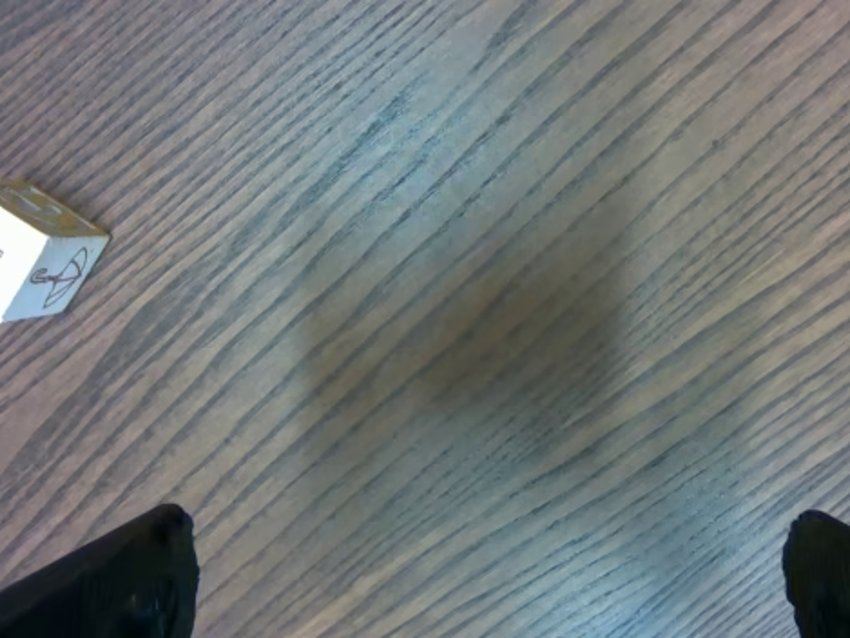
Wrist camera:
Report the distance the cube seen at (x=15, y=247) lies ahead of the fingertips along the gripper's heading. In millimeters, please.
80

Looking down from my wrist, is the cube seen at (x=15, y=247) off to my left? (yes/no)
Yes.

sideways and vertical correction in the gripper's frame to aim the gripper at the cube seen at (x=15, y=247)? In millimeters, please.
133 to the left, then 24 up

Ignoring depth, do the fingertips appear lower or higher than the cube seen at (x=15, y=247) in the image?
Lower.

